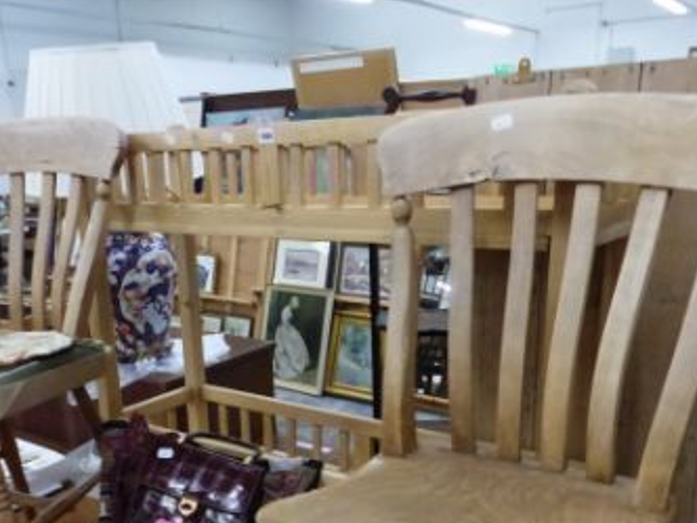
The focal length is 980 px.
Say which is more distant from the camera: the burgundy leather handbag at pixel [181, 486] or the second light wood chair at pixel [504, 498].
The burgundy leather handbag sits farther back.
